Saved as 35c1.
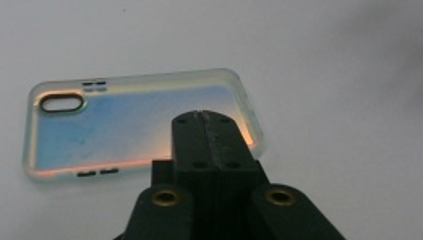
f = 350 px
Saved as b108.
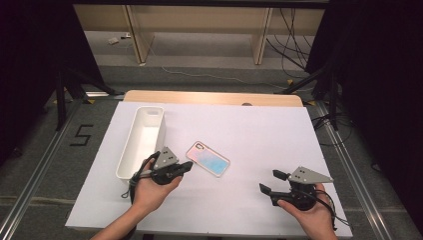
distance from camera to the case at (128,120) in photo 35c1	23.0 centimetres
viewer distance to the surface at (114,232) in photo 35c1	18.1 centimetres
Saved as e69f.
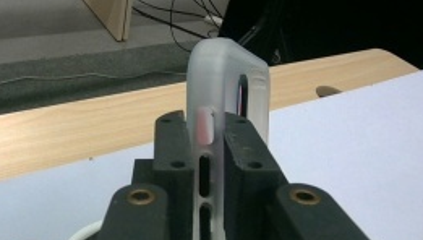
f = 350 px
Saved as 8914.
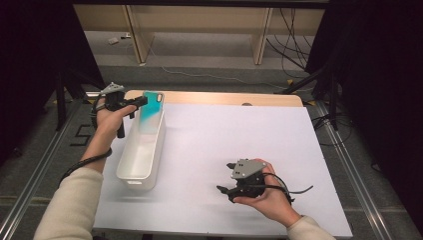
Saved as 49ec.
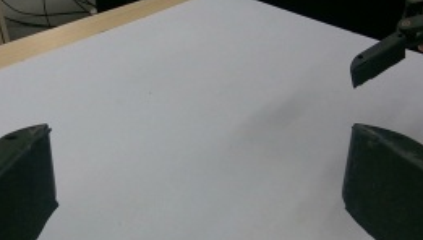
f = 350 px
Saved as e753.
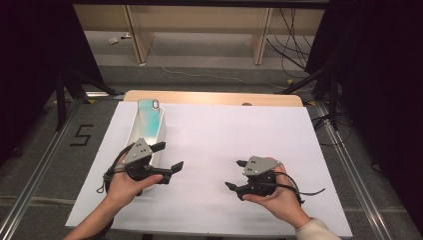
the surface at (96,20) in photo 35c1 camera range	29.6 centimetres
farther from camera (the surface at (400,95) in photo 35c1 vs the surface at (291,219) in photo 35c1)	The surface at (400,95) in photo 35c1
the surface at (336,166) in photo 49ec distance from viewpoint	32.5 centimetres
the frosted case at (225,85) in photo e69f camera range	11.2 centimetres
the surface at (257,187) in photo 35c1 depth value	7.6 centimetres
